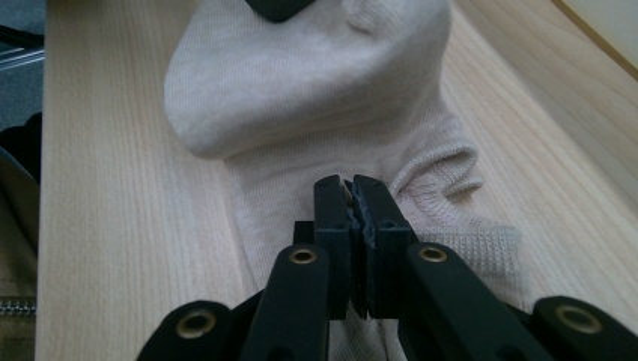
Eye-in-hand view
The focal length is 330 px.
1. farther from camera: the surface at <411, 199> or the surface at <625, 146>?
the surface at <625, 146>
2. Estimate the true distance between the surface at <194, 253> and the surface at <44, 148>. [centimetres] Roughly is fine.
approx. 9 cm
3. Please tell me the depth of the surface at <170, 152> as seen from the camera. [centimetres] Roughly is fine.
approx. 13 cm
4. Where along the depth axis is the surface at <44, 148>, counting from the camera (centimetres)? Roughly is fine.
approx. 14 cm
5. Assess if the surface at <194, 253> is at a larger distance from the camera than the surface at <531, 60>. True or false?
false
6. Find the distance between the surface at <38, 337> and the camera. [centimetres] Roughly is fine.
approx. 10 cm
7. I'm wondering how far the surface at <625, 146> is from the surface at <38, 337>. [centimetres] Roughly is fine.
approx. 22 cm
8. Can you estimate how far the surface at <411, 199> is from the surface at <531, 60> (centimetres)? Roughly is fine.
approx. 10 cm
